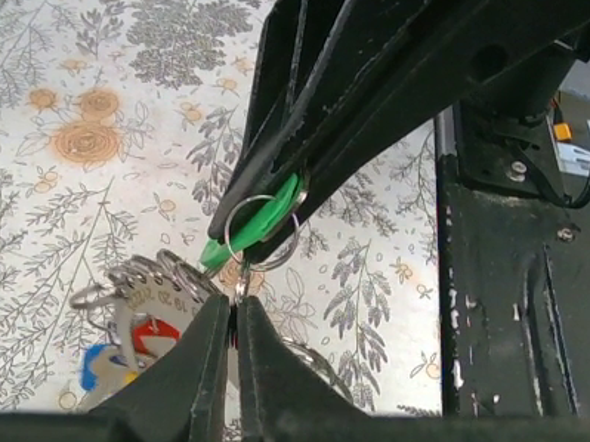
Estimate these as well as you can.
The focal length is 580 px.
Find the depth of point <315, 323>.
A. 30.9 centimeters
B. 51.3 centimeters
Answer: A
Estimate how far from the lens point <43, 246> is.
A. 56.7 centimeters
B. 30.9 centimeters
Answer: B
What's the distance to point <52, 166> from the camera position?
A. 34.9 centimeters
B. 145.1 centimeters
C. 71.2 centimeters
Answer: A
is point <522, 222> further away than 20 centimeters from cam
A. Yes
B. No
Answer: A
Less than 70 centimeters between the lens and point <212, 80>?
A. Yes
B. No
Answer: A
